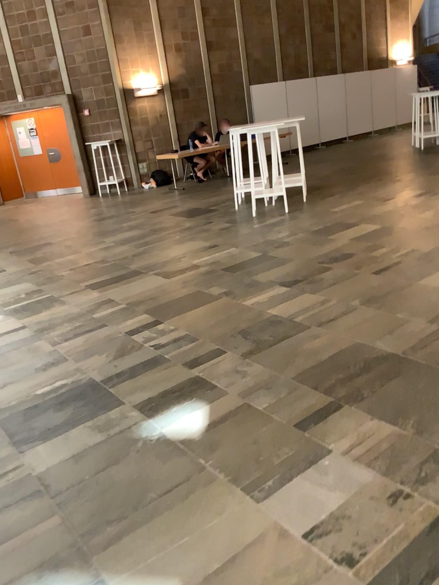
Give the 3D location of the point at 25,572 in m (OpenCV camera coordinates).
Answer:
(-0.70, 1.00, 1.86)

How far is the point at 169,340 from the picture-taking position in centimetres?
361

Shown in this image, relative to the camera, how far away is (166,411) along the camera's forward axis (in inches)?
108

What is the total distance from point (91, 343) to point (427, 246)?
311cm

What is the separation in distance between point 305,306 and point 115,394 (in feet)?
5.24

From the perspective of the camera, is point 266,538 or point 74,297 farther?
point 74,297

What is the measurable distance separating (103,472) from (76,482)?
0.12 meters

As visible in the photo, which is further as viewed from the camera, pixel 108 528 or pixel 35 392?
pixel 35 392

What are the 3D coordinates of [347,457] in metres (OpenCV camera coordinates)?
(0.55, 0.71, 2.22)

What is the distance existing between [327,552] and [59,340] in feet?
8.71

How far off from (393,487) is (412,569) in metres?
0.38

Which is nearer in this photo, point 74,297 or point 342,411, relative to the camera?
point 342,411

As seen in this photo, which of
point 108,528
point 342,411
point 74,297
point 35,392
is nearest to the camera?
point 108,528

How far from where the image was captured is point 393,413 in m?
2.48

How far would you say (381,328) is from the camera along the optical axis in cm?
336

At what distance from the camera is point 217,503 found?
2.07 meters

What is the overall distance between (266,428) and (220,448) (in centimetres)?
25

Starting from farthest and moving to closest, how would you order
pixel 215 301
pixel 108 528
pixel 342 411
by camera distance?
pixel 215 301, pixel 342 411, pixel 108 528

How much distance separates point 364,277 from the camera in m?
4.25

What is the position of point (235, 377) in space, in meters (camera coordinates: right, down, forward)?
(0.09, 0.50, 3.01)

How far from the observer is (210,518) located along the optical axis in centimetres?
200

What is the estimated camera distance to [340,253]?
4.91 meters

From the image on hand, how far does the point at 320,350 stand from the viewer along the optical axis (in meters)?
3.18
